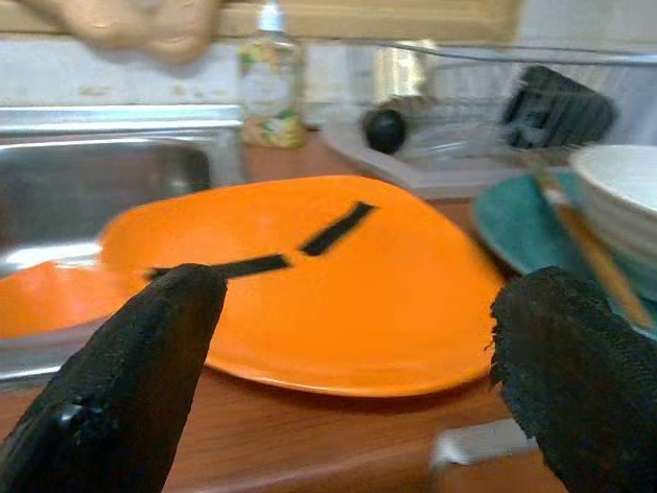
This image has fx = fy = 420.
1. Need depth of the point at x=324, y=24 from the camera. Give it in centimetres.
roughly 58.6 cm
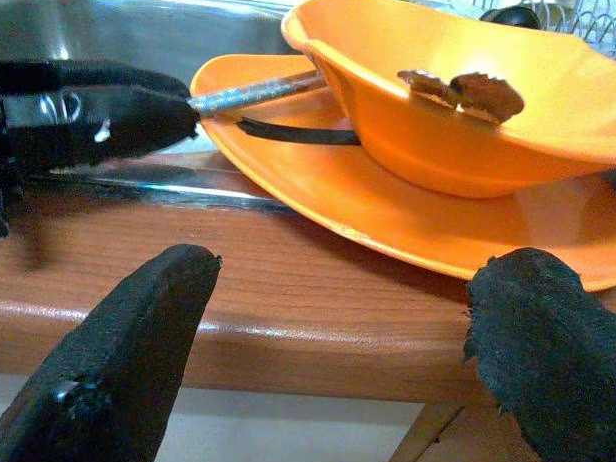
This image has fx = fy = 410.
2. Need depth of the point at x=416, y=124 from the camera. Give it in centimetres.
roughly 13.0 cm
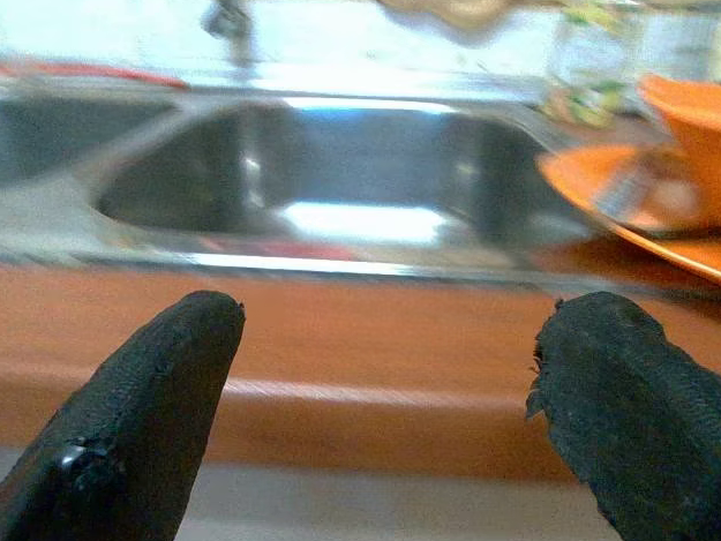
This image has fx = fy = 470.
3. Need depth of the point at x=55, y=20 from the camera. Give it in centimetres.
roughly 60.6 cm
